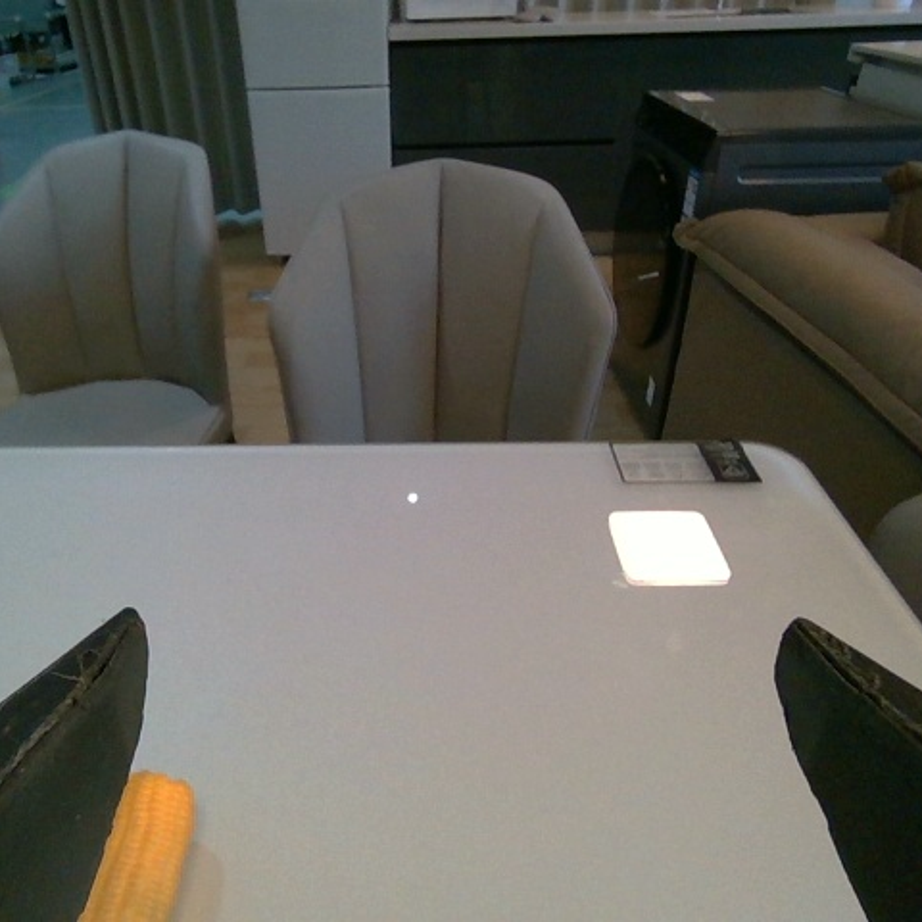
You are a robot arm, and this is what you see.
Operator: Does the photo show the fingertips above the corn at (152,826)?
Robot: yes
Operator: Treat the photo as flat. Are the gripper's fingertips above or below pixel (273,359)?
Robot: below
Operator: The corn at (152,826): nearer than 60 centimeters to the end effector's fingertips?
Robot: yes
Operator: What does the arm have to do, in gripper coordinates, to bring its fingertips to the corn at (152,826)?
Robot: 13.5 centimeters left, 28.5 centimeters down, 17.0 centimeters forward
